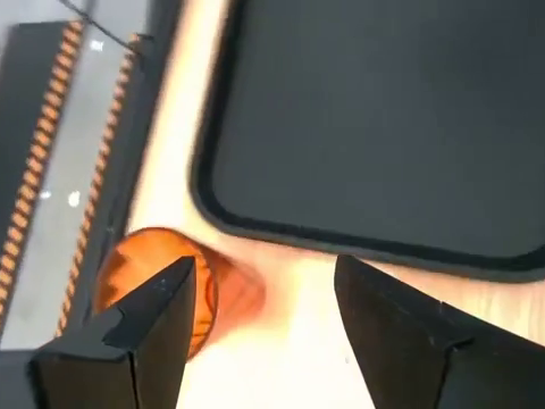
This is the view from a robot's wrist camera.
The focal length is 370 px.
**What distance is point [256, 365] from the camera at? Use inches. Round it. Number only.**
14

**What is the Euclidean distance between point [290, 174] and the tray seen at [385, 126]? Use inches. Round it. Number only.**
4

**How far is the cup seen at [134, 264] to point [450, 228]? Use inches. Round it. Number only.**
10

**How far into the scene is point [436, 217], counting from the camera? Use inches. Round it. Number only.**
13

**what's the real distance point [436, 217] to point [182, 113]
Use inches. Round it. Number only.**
12

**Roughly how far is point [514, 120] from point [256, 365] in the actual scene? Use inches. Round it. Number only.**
13

